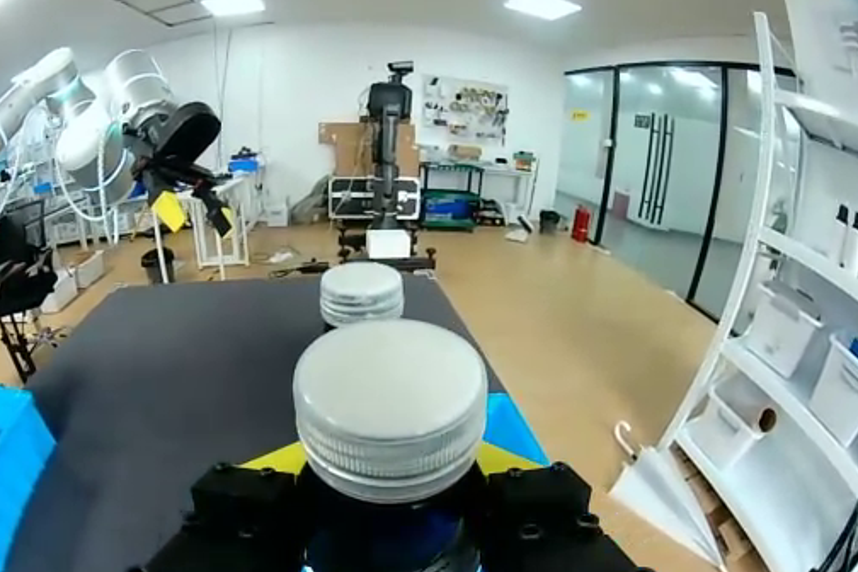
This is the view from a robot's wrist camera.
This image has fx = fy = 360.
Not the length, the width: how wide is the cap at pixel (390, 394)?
~4.1cm
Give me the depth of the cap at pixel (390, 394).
~7.3cm
